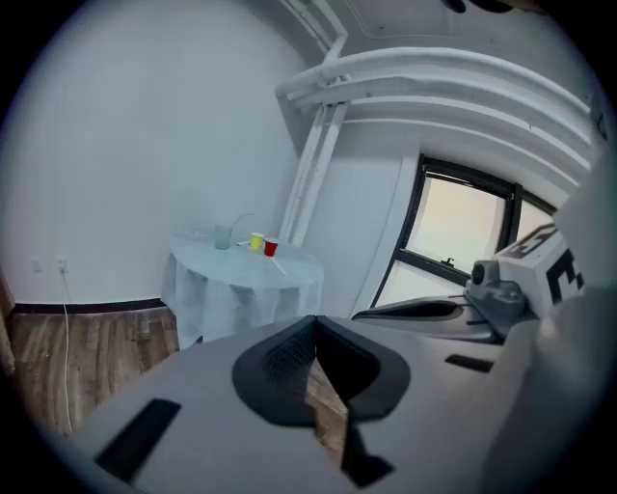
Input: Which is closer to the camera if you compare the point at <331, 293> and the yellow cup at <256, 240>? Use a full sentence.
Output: Between the point at <331, 293> and the yellow cup at <256, 240>, the one closer to the camera is the yellow cup at <256, 240>.
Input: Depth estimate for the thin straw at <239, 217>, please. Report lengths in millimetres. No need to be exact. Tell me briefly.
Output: The depth of the thin straw at <239, 217> is 1165 millimeters.
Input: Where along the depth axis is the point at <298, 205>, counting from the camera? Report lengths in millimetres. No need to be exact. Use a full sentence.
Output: From where the picture was taken, the point at <298, 205> is about 1139 millimeters away.
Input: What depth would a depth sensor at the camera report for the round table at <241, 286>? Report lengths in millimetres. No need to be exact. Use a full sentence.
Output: The round table at <241, 286> appears at a camera distance of 398 millimeters.
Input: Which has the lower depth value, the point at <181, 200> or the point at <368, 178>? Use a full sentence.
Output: Comparing the point at <181, 200> and the point at <368, 178>, the smaller distance from the camera belongs to the point at <181, 200>.
